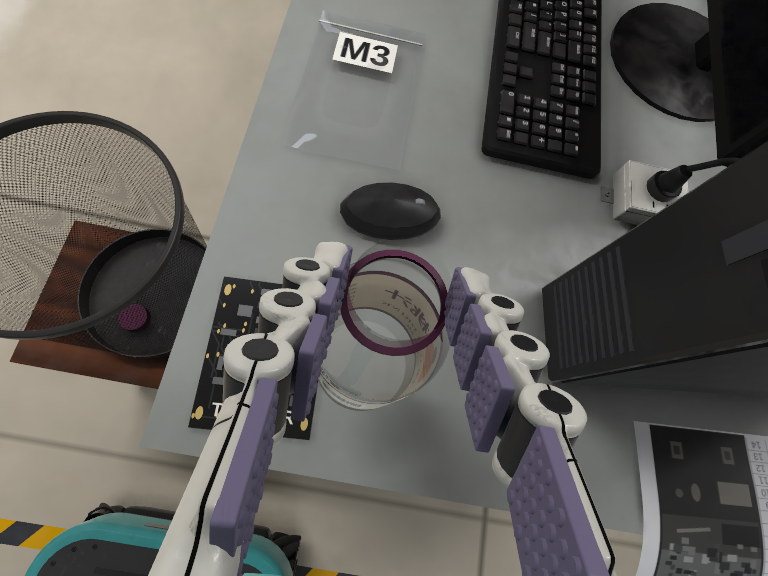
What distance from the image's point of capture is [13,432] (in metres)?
1.007

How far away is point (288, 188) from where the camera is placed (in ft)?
1.465

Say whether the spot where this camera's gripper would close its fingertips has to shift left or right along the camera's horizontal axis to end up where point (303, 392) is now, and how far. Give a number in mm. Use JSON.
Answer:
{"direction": "left", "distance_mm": 25}

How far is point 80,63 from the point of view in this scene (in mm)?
1342

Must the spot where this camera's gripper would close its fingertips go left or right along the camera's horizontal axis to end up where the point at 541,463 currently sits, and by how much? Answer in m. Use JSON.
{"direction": "right", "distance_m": 0.026}

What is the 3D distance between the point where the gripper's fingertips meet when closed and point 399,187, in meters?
0.298

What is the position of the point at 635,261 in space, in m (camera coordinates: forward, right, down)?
(0.300, 0.180, -0.019)

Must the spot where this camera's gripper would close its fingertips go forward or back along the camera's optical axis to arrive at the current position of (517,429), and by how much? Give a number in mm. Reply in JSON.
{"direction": "back", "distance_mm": 53}

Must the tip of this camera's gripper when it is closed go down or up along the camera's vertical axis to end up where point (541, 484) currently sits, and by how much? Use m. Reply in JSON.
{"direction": "down", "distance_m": 0.032}

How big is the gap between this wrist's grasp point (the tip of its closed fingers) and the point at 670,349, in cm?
20.9

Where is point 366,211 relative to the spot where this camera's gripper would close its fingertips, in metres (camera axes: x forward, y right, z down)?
(0.268, -0.023, -0.082)

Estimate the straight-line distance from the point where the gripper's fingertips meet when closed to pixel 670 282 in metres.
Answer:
0.212

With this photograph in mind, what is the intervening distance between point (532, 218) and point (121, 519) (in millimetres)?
924

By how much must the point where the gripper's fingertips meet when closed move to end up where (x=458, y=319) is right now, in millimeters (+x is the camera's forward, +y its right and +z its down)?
(-3, 21, 5)

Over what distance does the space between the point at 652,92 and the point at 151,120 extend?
134.5 cm

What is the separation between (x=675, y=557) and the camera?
38.2 cm

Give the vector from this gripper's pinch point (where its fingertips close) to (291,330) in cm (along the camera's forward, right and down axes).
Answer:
(-4.6, -2.8, 0.5)

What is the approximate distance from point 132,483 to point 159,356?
55.1 centimetres

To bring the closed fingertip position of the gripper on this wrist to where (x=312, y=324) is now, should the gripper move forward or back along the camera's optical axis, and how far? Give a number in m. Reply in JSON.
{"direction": "back", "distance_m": 0.043}

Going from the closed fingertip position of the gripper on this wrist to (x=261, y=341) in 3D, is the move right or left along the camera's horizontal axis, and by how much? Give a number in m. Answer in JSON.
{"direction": "left", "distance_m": 0.033}
